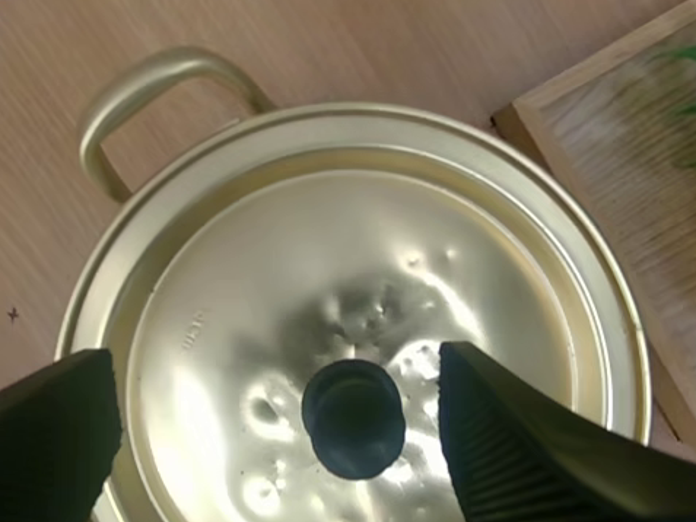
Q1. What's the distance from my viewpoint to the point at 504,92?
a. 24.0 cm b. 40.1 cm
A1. a.

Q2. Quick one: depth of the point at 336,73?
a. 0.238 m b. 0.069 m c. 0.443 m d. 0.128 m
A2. a.

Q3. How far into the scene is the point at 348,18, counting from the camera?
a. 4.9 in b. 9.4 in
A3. b.

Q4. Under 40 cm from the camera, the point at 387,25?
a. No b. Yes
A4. b.

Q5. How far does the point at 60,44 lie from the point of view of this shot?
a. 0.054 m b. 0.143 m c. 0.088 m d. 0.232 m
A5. d.

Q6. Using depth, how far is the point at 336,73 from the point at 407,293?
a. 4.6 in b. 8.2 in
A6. a.

